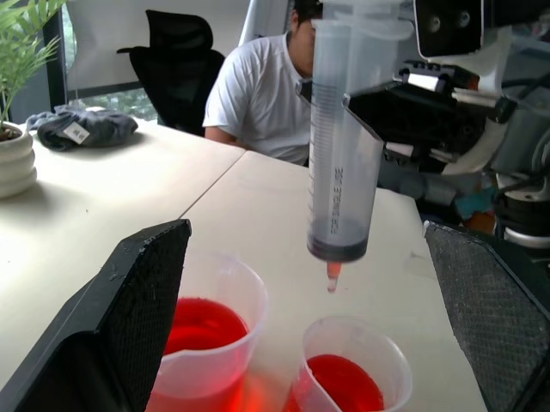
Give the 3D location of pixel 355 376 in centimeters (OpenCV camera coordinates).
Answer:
(6.1, 12.9, 25.8)

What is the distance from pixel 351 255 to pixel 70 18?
1117mm

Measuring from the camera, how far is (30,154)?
0.434 metres

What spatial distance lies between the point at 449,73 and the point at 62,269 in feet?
1.252

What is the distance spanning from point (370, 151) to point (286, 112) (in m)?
0.907

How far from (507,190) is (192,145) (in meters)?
0.587

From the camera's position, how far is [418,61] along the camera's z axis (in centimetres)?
20.6

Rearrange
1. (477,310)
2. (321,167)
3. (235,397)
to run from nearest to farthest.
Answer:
1. (477,310)
2. (321,167)
3. (235,397)

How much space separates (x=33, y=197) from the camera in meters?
0.437

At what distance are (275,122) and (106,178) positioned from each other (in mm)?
637

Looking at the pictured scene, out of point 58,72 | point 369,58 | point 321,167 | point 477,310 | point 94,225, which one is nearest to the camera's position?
point 477,310

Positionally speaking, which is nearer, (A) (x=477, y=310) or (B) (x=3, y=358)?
(A) (x=477, y=310)

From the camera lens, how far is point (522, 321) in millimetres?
62

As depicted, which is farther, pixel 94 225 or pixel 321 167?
pixel 94 225

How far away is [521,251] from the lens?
70 millimetres

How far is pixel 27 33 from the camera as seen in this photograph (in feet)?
1.204

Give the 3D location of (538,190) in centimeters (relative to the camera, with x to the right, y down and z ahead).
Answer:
(21.2, -1.6, 27.0)

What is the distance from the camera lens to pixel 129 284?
6.4 centimetres

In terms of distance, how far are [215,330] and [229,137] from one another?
809mm

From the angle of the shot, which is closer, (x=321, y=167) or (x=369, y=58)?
(x=369, y=58)

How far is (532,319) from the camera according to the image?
6.1cm

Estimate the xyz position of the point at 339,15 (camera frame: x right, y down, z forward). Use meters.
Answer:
(0.031, -0.094, 0.162)

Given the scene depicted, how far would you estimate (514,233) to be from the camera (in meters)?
0.310
